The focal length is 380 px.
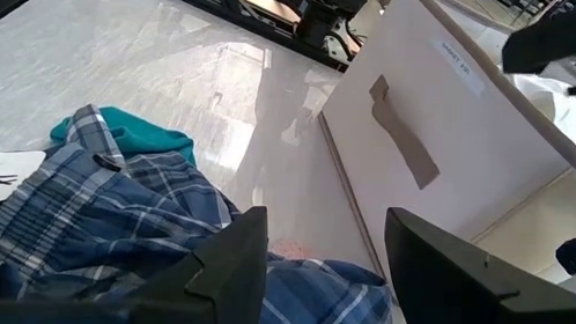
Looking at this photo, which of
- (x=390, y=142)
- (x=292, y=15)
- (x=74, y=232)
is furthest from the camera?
(x=292, y=15)

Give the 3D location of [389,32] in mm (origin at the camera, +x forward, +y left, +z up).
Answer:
(430, -117, 149)

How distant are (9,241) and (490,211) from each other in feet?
0.965

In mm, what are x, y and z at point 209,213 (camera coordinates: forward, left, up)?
(211, 44, -29)

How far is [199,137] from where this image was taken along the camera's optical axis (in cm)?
41.1

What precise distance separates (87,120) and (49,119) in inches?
7.17

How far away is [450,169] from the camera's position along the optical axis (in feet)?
1.054

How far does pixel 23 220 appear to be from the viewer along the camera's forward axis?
0.144 meters

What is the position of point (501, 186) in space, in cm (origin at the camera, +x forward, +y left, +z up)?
(27.4, -15.9, -1.9)

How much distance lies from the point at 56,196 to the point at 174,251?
5.1 centimetres

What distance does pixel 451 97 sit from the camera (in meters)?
0.330

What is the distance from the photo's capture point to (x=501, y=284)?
0.063 m

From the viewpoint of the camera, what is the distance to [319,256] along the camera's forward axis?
36.4 cm

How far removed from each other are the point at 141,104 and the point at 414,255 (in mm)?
381

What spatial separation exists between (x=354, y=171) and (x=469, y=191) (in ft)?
0.557

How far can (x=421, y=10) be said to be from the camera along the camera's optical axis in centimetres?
38.5

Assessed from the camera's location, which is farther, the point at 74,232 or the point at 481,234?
the point at 481,234

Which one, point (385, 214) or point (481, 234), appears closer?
point (481, 234)

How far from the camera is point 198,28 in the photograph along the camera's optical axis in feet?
1.882

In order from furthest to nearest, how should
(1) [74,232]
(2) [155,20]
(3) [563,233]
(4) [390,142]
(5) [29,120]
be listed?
1. (2) [155,20]
2. (4) [390,142]
3. (5) [29,120]
4. (3) [563,233]
5. (1) [74,232]

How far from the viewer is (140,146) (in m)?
0.314

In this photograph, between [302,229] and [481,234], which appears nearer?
[481,234]

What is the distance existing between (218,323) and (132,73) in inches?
17.16
